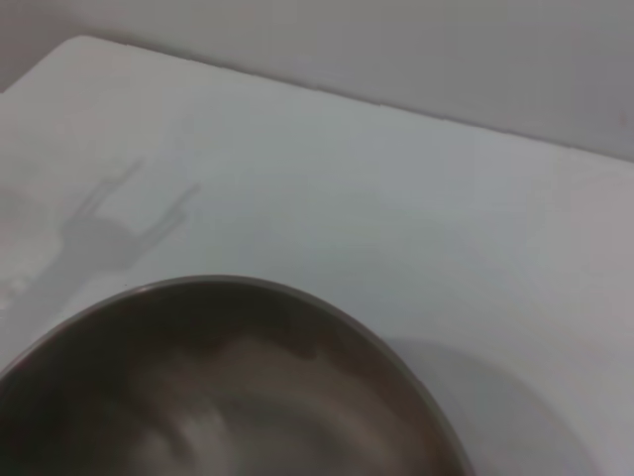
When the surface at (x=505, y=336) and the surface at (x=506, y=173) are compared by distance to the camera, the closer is the surface at (x=505, y=336).
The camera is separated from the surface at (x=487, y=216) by 41 cm.
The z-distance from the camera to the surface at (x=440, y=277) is 38 cm.
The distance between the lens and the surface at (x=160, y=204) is 46 cm.
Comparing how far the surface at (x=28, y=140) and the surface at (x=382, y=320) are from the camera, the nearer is the surface at (x=382, y=320).
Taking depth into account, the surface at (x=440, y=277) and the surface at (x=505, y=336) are 6 cm apart.
